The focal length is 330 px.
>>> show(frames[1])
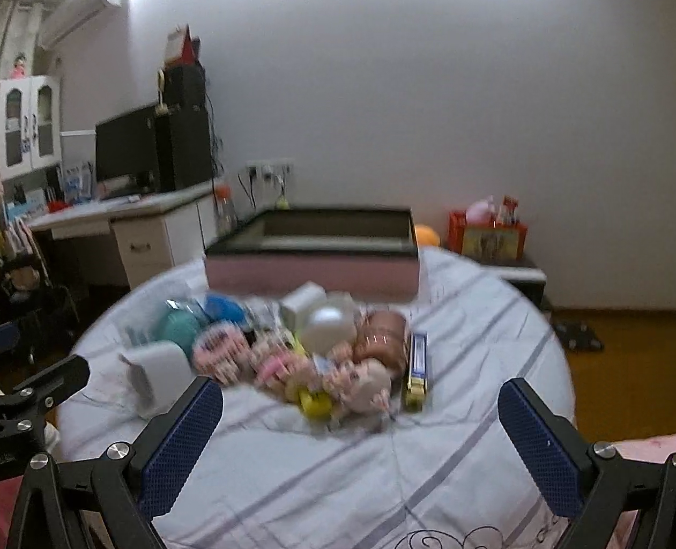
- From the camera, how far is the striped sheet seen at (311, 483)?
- 16.6 cm.
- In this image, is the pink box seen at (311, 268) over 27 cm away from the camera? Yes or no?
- Yes.
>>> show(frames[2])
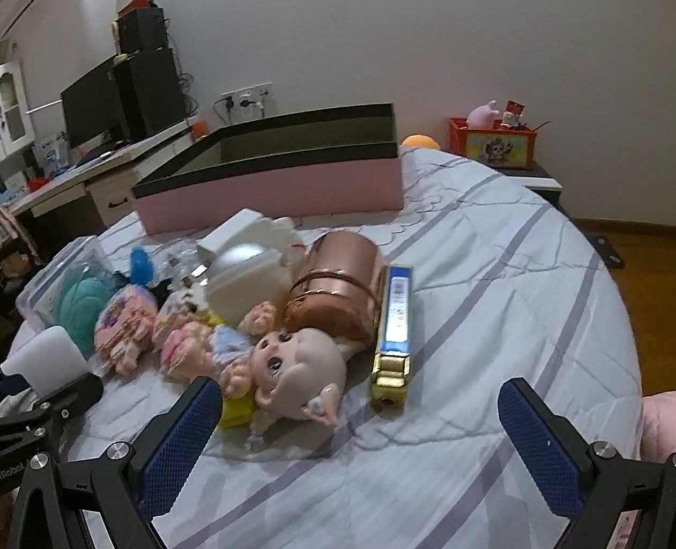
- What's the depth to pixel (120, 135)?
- 128.0 cm.
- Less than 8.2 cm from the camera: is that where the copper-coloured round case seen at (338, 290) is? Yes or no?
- No.
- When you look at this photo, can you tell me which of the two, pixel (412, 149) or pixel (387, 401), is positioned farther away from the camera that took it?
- Pixel (412, 149).
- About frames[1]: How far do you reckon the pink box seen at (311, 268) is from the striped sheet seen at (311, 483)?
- 26.3 cm.
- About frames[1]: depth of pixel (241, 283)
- 41.9 cm.
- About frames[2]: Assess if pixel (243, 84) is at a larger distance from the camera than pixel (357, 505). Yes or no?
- Yes.
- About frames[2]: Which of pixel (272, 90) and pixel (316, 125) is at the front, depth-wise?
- Pixel (316, 125).
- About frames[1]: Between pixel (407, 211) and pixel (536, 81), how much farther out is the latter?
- 56.4 cm.
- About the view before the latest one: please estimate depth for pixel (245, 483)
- 16.5 cm.
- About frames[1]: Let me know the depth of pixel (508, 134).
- 126.9 cm.
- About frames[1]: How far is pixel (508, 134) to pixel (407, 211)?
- 108.9 cm.
